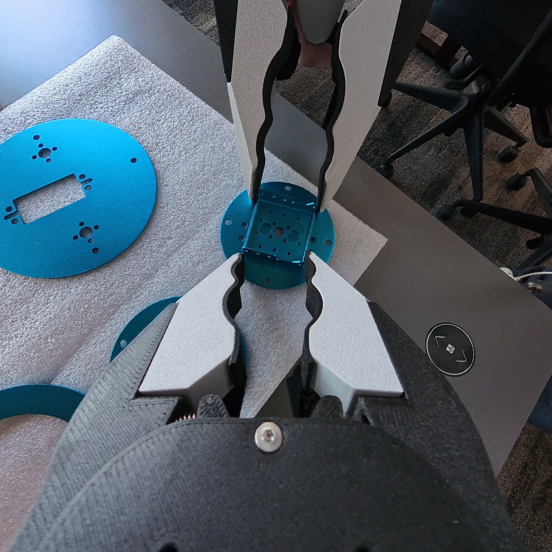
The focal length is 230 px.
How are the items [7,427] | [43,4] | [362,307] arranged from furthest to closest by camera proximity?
[43,4]
[7,427]
[362,307]

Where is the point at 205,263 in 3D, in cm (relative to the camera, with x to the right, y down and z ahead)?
(-4.8, -0.8, 15.6)

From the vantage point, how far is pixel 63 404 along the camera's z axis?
13.0 centimetres

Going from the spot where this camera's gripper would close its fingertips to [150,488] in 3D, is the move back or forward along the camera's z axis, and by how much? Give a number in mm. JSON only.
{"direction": "back", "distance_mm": 109}

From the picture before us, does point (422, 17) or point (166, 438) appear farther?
point (422, 17)

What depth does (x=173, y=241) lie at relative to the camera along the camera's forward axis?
0.159m

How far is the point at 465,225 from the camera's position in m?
0.998

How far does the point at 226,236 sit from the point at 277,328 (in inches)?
2.81

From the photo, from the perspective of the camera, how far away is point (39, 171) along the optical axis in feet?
0.527

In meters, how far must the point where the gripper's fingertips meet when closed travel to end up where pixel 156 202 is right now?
0.093

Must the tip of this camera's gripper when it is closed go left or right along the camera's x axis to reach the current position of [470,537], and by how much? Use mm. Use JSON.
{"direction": "right", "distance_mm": 32}

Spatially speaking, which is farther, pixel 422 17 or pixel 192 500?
pixel 422 17

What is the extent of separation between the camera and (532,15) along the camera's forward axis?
0.543 m

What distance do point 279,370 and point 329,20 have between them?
0.202m

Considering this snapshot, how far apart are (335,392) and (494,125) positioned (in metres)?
1.428

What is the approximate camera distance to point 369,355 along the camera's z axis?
72 mm

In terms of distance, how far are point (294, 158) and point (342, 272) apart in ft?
0.323

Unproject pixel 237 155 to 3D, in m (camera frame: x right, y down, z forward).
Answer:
(-0.029, -0.092, 0.177)

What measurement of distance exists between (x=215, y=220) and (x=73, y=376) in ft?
0.417

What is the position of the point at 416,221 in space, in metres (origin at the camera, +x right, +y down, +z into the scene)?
(0.108, -0.042, 0.178)

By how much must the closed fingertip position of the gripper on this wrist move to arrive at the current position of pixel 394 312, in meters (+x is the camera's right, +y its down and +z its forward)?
(0.083, 0.039, 0.009)

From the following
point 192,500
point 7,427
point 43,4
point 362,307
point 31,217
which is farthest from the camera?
point 43,4

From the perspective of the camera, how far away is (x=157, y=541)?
1.49 inches

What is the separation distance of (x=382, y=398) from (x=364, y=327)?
0.082ft

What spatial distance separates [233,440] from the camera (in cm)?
5.0

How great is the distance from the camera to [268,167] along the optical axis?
17.6cm

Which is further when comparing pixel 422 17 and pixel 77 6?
pixel 77 6
